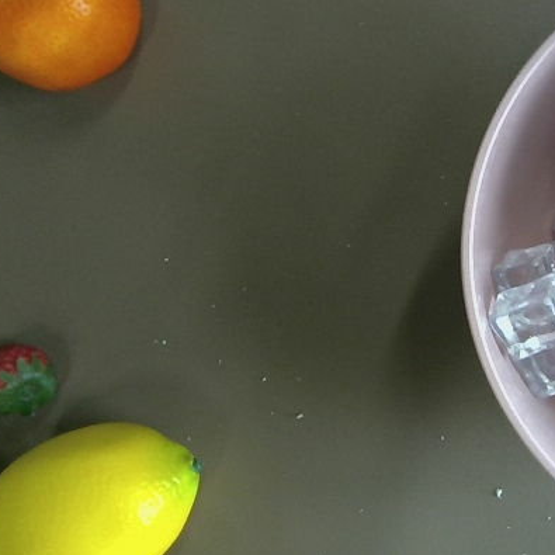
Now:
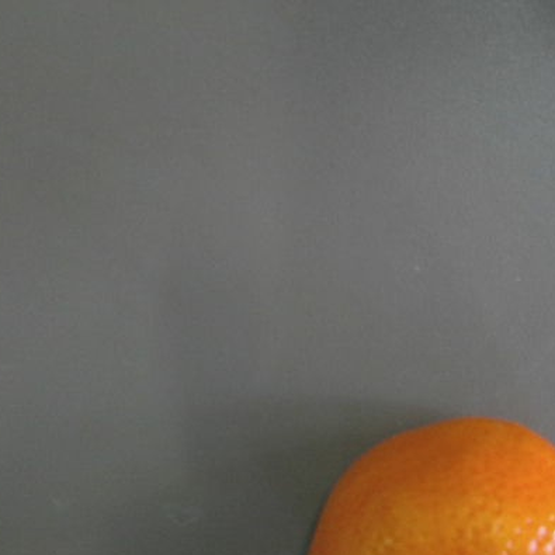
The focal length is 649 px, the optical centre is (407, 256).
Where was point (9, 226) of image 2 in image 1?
out of view
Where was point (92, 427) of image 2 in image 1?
out of view
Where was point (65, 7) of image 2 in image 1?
out of view
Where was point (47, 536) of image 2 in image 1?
out of view
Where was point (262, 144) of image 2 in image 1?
out of view
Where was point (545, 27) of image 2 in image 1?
out of view
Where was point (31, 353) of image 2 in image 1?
out of view
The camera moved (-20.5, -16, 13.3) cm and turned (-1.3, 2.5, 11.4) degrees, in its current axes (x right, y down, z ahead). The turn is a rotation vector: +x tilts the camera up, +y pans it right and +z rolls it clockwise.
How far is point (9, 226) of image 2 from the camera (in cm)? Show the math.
In image 1: out of view, so can't triangulate
Depth ≈ 17.5 cm
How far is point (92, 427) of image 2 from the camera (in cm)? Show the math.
In image 1: out of view, so can't triangulate
Depth ≈ 17.5 cm
